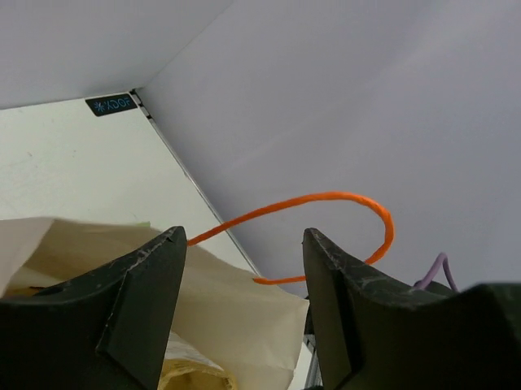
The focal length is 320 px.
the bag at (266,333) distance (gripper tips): 122 millimetres
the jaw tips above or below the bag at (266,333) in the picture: above
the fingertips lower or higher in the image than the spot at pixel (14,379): higher
